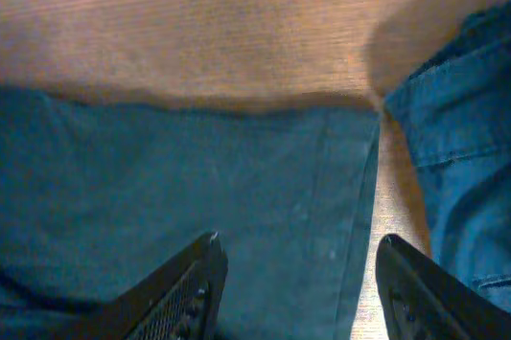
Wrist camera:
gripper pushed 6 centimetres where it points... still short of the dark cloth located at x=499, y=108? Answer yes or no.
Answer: No.
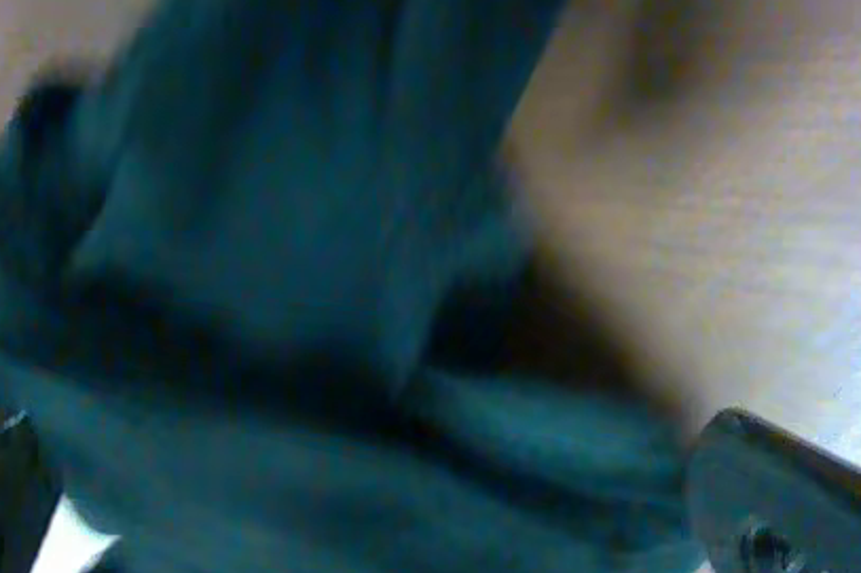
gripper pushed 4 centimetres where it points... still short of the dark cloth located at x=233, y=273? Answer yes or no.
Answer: Yes.
